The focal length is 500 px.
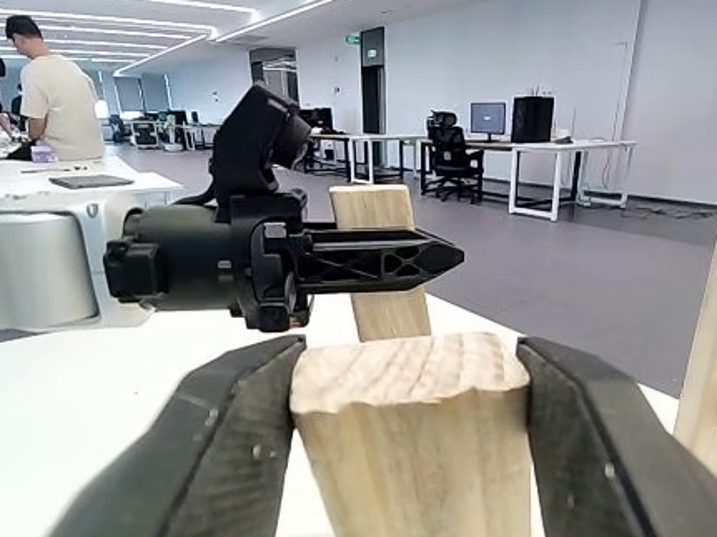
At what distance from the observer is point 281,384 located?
0.091 meters

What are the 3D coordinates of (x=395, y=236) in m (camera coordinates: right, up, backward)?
(0.017, 0.014, -0.230)

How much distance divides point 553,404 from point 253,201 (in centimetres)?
17.7

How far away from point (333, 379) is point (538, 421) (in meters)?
0.038

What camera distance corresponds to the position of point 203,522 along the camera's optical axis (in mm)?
60

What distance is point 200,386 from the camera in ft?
0.246

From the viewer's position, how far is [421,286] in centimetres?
24.4

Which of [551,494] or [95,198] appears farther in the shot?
[95,198]

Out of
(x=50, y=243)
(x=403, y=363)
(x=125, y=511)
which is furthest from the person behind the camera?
(x=50, y=243)

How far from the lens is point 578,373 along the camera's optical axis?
0.240 feet

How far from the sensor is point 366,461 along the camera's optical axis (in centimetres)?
9.0

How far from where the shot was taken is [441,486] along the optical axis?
9.1 cm

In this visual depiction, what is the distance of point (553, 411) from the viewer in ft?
0.249

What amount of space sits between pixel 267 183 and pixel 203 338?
453 millimetres

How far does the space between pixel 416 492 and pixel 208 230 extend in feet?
0.552

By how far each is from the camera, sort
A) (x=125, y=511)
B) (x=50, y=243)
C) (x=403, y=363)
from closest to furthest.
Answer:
(x=125, y=511) → (x=403, y=363) → (x=50, y=243)

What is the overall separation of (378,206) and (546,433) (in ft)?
0.560

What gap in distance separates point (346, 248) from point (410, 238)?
2.9 centimetres

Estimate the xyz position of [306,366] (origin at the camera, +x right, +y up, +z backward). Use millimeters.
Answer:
(-10, -19, -99)

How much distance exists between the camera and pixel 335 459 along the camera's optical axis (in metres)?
0.090

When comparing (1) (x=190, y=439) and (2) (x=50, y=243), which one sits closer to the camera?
(1) (x=190, y=439)

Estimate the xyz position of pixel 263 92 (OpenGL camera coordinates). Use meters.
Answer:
(-0.038, 0.072, -0.222)
